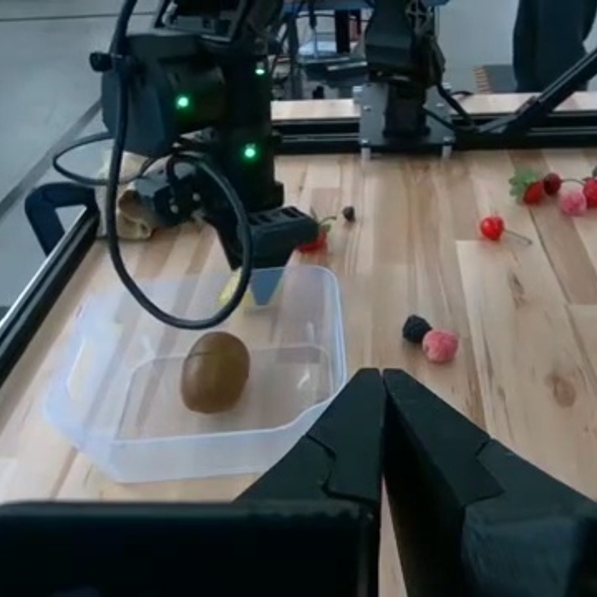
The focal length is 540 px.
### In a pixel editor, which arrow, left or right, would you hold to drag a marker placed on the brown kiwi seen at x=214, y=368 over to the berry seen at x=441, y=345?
right

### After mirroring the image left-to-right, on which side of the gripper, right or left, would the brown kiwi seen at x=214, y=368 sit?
right

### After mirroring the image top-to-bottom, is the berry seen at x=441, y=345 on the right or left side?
right

